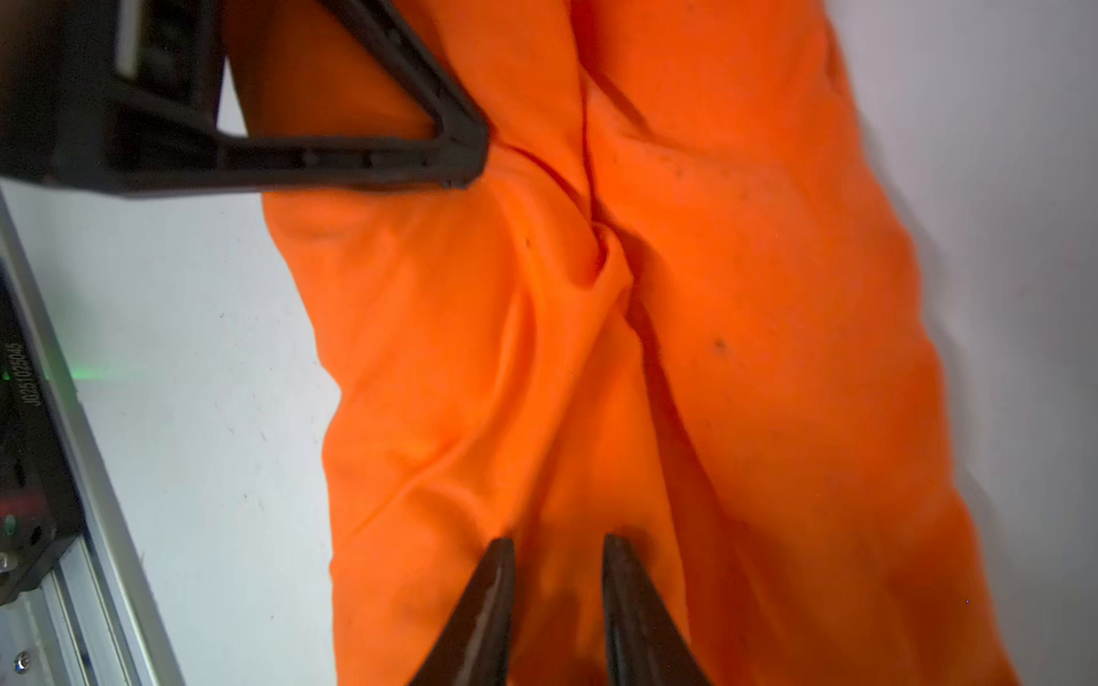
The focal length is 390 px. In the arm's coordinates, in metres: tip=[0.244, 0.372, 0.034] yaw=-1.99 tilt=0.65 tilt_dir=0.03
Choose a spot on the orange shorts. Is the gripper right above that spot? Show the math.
Orange shorts: at (742, 357)
Where the gripper would land: (550, 560)
Gap right in the image ≈ 0.047 m
Gap up in the image ≈ 0.047 m
Image right, in the arm's axes = (cos(yaw), sin(yaw)) = (cos(-1.99), sin(-1.99)) = (-0.407, -0.913)
Image up, in the arm's axes = (-sin(yaw), cos(yaw)) = (0.913, -0.407)
Move = gap right × image right + gap up × image up = 0.047 × (-0.407, -0.913) + 0.047 × (0.913, -0.407) = (0.024, -0.062) m
Goal = tip + move = (0.244, 0.372) + (0.024, -0.062) = (0.268, 0.310) m
Length of the move = √(0.024² + (-0.062)²) = 0.066 m
Lined up (within 0.02 m)? 0.066 ≥ 0.02, so no
